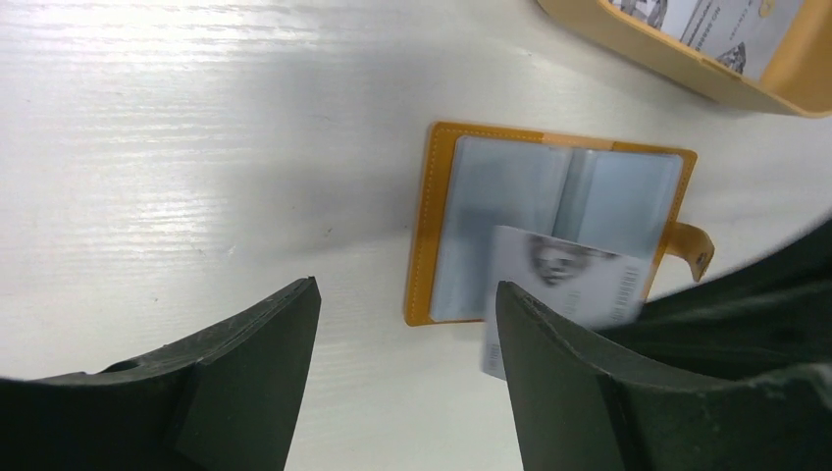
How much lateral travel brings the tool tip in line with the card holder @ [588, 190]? right: 9.3 centimetres
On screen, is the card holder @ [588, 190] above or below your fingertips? above
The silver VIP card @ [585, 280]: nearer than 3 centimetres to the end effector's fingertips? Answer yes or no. no
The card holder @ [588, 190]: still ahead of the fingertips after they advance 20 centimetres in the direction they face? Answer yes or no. no
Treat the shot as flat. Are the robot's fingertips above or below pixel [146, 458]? above
